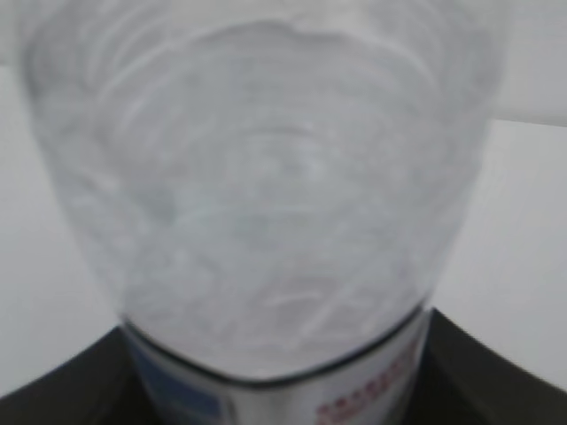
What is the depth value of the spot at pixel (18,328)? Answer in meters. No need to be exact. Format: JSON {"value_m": 0.25}
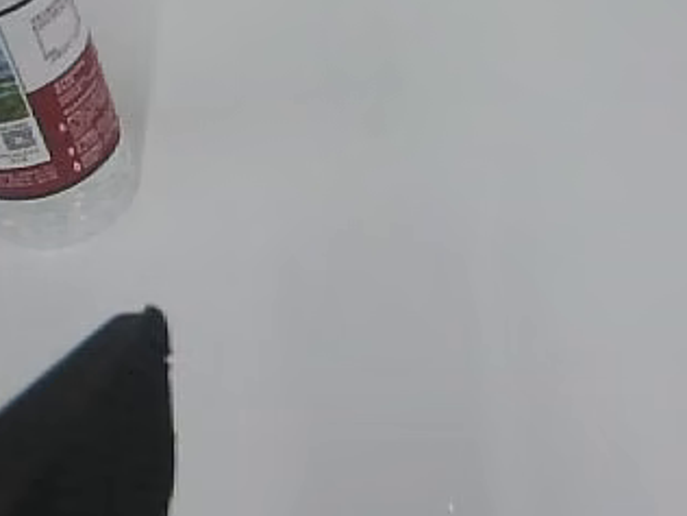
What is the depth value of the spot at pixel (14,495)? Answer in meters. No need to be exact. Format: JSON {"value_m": 0.08}
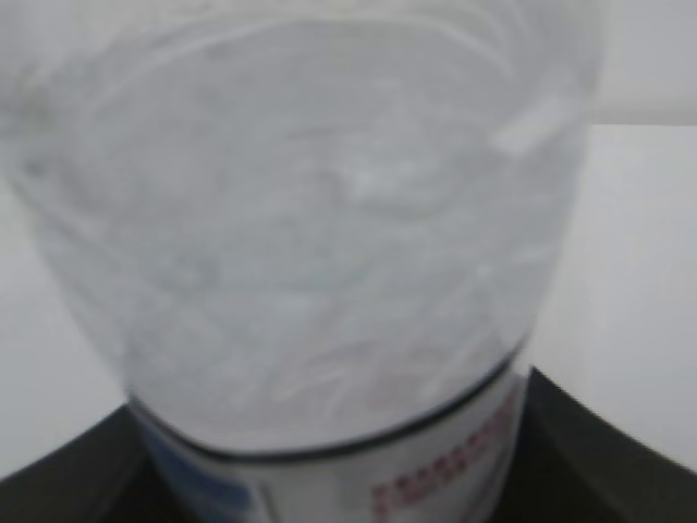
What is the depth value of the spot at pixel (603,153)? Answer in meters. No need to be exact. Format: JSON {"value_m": 0.31}
